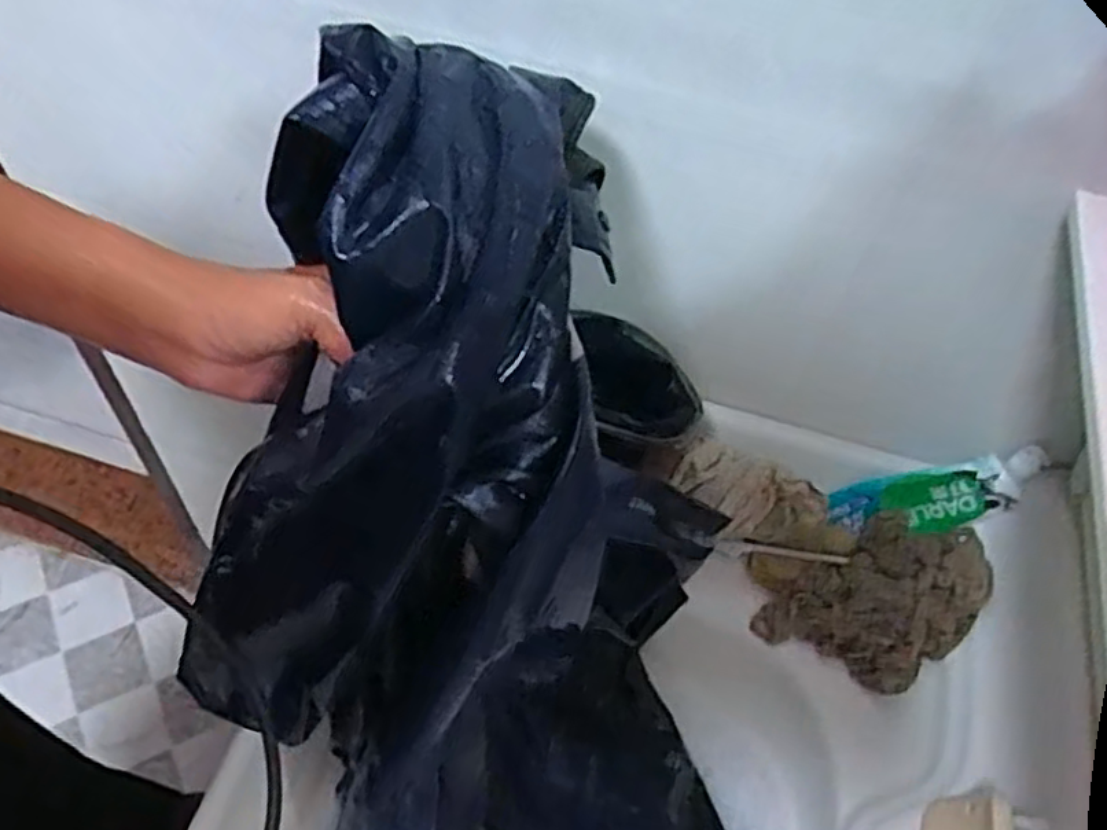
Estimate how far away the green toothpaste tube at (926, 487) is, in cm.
59.4
